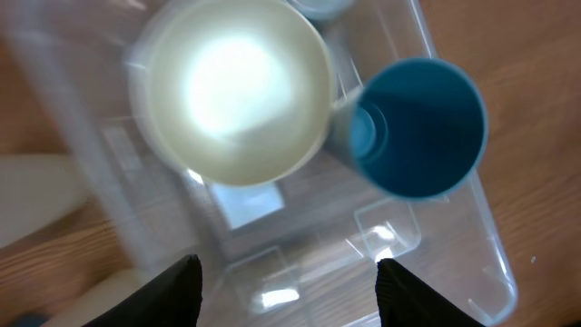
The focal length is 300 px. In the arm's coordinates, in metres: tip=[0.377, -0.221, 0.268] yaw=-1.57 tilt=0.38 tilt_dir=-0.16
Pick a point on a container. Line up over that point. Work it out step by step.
Container: pixel (289, 259)
Spot straight below the gripper: (277, 174)
Gap right in the picture ≈ 0.015 m
Gap up in the picture ≈ -0.110 m
Picture right, in the arm's axes = (cos(yaw), sin(yaw)) = (cos(-1.57), sin(-1.57)) = (0.001, -1.000)
Picture up, in the arm's axes = (-sin(yaw), cos(yaw)) = (1.000, 0.001)
Move = gap right · picture right + gap up · picture up = 0.015 · (0.001, -1.000) + (-0.110) · (1.000, 0.001) = (-0.110, -0.015) m
New position = tip + move = (0.377, -0.221) + (-0.110, -0.015) = (0.267, -0.236) m
Length of the move = √((-0.110)² + (-0.015)²) = 0.111 m
Lined up before the move (within 0.02 m)? 0.111 ≥ 0.02, so no
